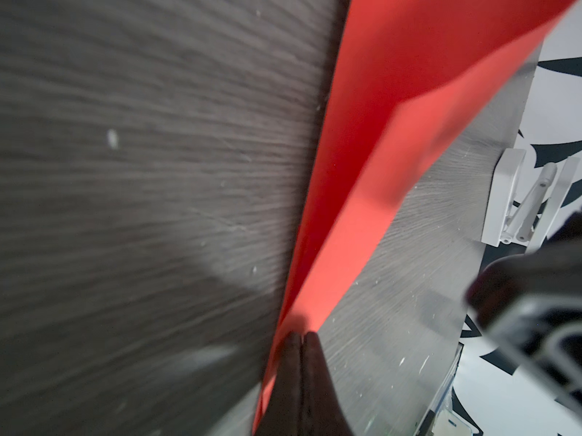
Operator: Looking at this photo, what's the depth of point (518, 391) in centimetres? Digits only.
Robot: 52.0
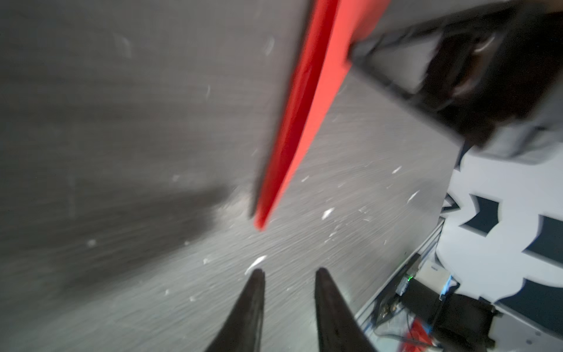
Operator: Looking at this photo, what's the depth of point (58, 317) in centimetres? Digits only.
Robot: 7.6
